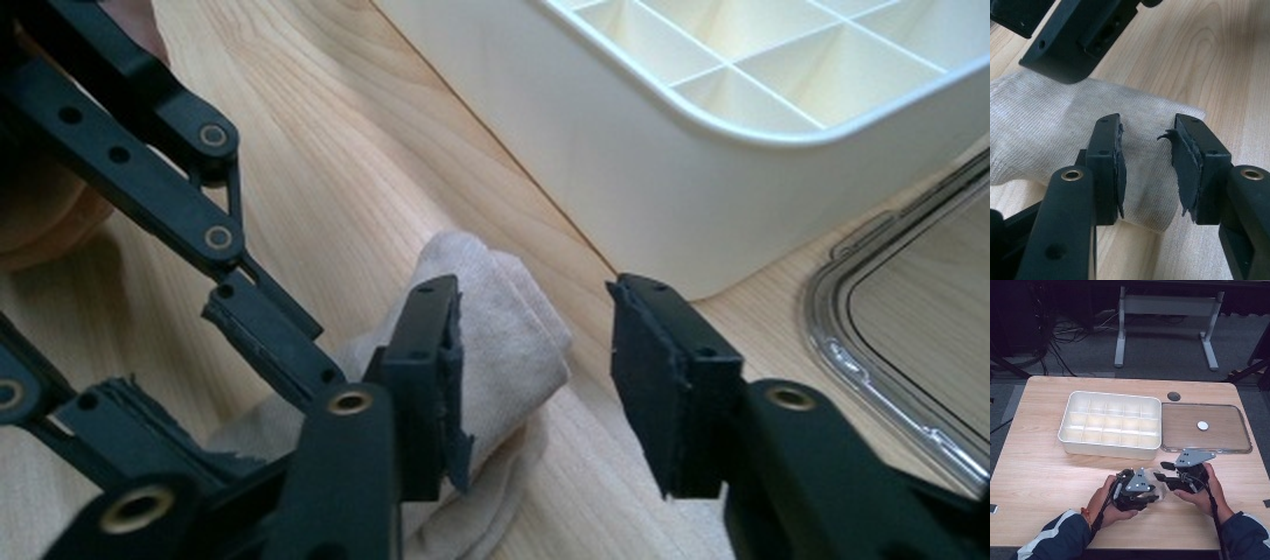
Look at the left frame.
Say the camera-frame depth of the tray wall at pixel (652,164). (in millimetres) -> Roughly 134 mm.
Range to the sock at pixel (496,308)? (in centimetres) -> I'd say 11 cm.
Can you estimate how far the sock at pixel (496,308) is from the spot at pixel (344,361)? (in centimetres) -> I'd say 6 cm.
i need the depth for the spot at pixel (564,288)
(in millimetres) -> I'd estimate 180 mm.
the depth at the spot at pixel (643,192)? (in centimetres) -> About 14 cm.
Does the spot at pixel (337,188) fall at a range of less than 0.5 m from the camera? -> yes
